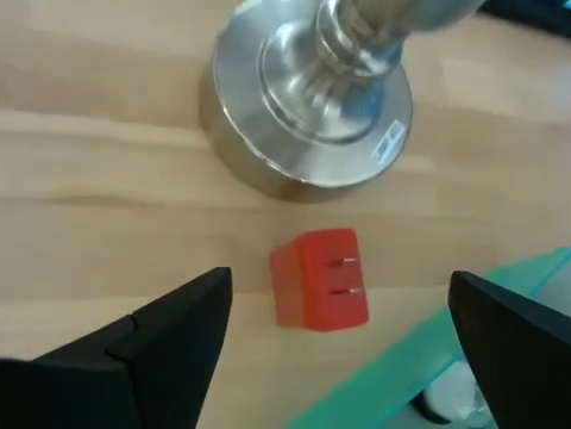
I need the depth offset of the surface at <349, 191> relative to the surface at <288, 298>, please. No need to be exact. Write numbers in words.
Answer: Forty millimetres.
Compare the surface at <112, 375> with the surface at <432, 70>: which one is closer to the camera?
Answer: The surface at <112, 375>.
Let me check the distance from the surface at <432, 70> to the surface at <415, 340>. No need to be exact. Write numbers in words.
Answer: Two hundred nine millimetres.
